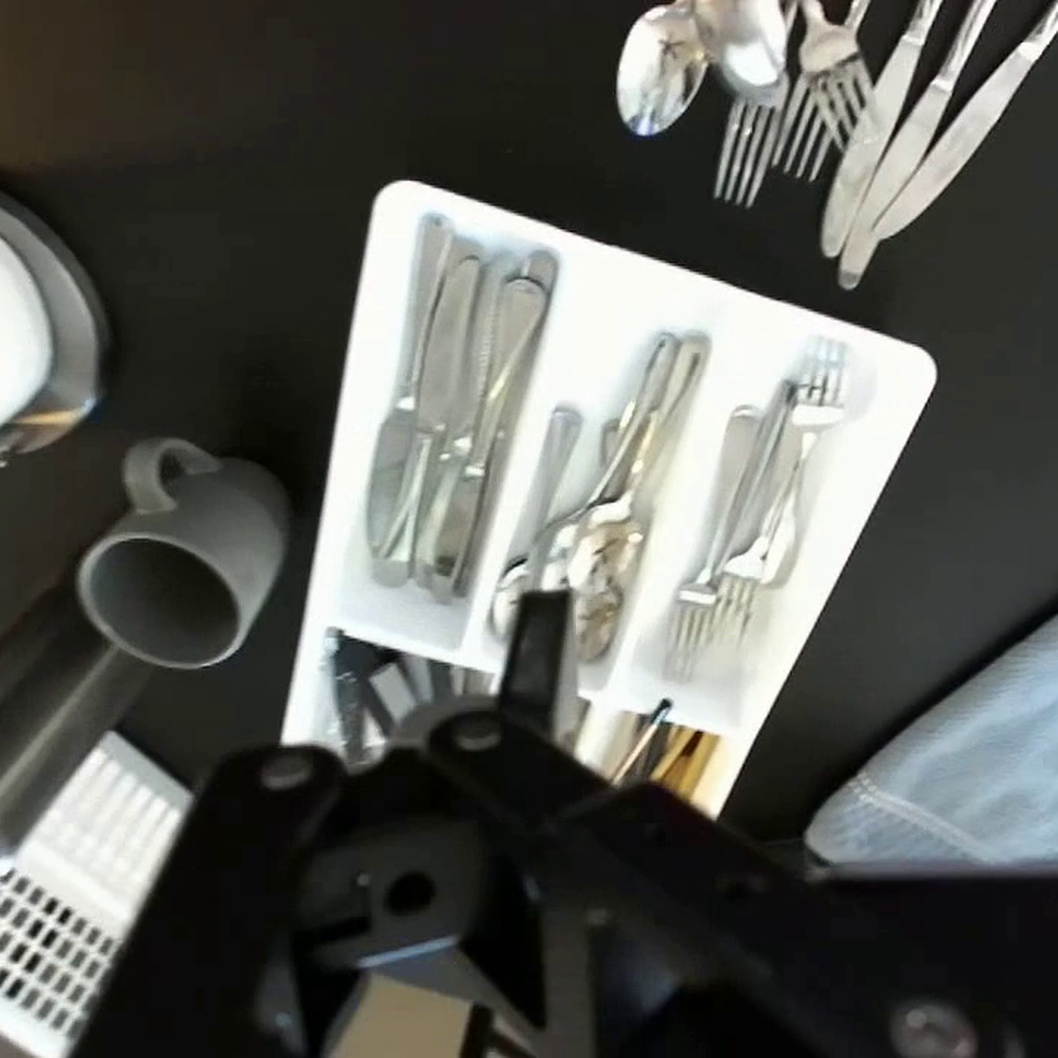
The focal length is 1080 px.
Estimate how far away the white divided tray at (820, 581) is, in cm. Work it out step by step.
True span ≈ 29.1 cm
Opposite edges: (329, 453), (821, 611)
Span in pixels = √((821 - 329)² + (611 - 453)²) = 517 px
Depth = focal length · true span / span in pixels = 1080 · 29.1 / 517 = 60.8 cm
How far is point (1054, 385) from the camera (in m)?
0.589
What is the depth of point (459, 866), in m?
0.115
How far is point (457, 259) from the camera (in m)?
0.561
